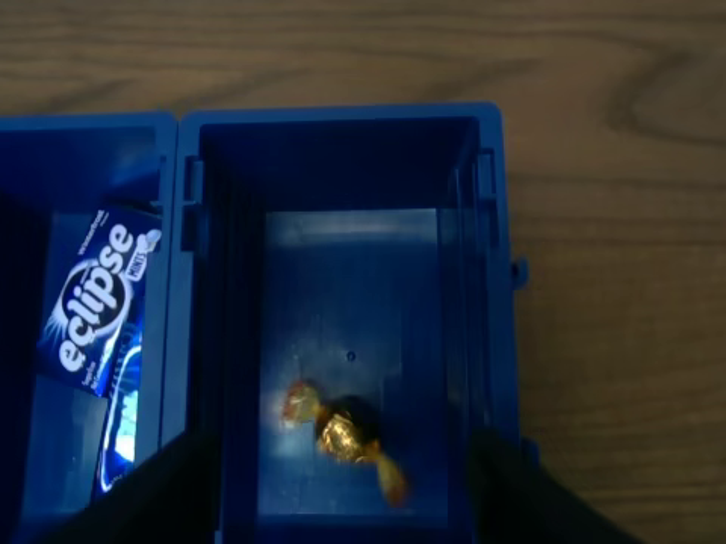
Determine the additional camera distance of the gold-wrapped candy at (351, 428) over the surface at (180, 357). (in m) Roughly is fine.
0.06 m.

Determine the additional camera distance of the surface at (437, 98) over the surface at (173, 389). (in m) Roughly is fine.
0.11 m.

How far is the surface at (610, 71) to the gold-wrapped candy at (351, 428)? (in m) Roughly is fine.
0.21 m.

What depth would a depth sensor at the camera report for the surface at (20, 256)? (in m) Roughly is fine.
0.21 m.

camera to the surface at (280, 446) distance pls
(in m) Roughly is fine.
0.21 m.

